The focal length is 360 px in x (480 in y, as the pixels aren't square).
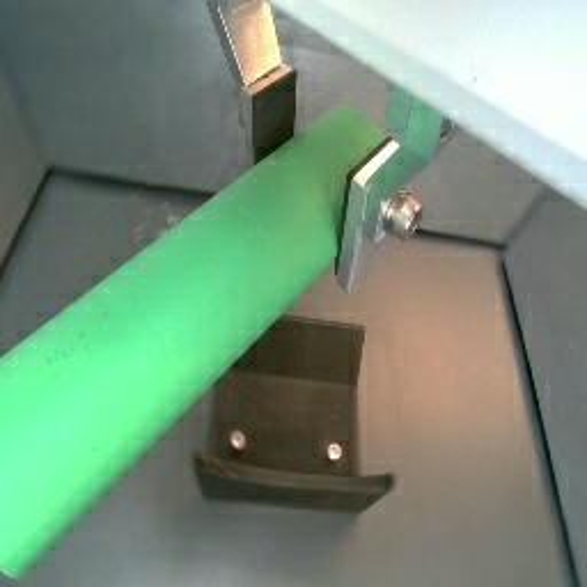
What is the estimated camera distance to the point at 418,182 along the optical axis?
1.285ft

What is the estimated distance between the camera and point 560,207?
0.38m

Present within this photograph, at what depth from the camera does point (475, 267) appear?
0.39 metres

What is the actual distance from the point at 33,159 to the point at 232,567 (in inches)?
13.79

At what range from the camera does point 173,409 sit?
11.2 cm

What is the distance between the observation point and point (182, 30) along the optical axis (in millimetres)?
359

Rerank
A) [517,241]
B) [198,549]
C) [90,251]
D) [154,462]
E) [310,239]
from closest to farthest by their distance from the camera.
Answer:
[310,239] → [198,549] → [154,462] → [90,251] → [517,241]

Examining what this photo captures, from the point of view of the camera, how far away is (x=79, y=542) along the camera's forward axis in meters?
0.25

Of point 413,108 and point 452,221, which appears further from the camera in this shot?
point 452,221

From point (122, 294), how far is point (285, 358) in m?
0.20

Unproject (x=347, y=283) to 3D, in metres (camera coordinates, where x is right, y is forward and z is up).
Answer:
(0.024, 0.142, 0.004)

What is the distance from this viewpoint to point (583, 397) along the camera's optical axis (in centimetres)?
30.5

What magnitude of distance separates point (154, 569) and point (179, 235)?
0.20 m

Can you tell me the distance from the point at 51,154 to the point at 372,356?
0.36 metres

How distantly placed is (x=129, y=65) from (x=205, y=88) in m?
0.08

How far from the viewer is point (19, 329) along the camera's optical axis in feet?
1.00

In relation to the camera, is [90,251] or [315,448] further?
[90,251]

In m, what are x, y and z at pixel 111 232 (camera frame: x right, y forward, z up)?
(-0.176, 0.358, 0.048)

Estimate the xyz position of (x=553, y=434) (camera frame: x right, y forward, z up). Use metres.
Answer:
(0.231, 0.308, -0.090)

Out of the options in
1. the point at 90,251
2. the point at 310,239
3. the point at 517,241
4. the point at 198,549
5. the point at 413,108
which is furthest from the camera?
the point at 517,241

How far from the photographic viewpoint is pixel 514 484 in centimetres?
29.7

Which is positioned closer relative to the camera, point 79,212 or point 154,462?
point 154,462

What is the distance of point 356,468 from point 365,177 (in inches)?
8.47
